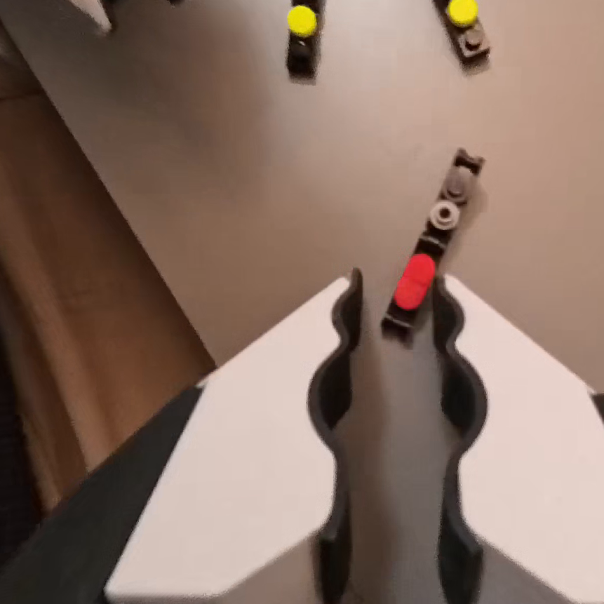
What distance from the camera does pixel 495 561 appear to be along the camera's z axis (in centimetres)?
6.4

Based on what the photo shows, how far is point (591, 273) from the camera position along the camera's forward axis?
148mm

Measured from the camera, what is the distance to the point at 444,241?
15.4 cm

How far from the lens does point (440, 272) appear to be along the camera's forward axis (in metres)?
0.156

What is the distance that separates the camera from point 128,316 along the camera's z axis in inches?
7.86

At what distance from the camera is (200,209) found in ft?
0.565

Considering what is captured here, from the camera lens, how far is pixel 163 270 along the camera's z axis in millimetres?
172

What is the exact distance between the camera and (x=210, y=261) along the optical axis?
6.67 inches
